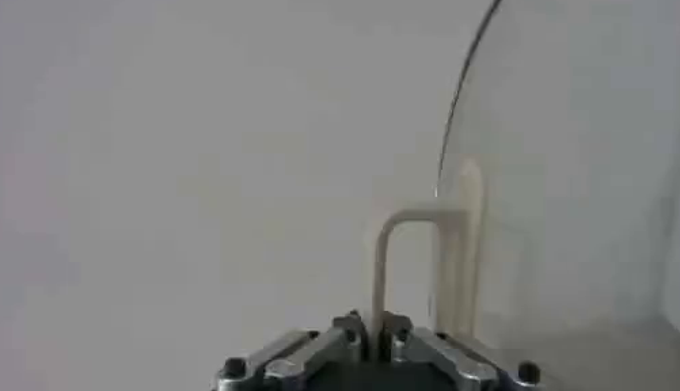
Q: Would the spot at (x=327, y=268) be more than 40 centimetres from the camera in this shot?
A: Yep
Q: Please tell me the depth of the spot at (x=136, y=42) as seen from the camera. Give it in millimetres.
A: 546 millimetres
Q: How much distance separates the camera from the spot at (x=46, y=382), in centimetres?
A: 71.8 centimetres
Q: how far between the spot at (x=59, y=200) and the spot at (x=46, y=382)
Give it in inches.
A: 12.6 inches
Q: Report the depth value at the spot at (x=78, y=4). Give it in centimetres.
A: 54.3 centimetres
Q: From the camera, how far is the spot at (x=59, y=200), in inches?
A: 24.6 inches
